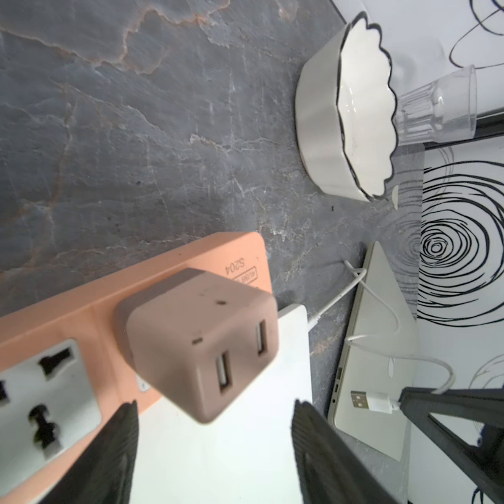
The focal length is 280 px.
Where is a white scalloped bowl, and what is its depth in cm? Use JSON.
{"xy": [358, 109], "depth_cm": 29.6}
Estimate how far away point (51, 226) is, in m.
0.12
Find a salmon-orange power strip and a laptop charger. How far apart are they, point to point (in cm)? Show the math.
Salmon-orange power strip: pixel (74, 314), depth: about 9.7 cm
Laptop charger: pixel (202, 332), depth: about 7.8 cm
Offset across the image: about 4.5 cm
Depth offset = 9.7 - 7.8 = 1.9 cm
Straight-line distance = sqrt(offset across the image^2 + depth offset^2) = sqrt(4.5^2 + 1.9^2) = 4.9 cm
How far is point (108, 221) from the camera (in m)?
0.13
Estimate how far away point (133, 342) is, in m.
0.09
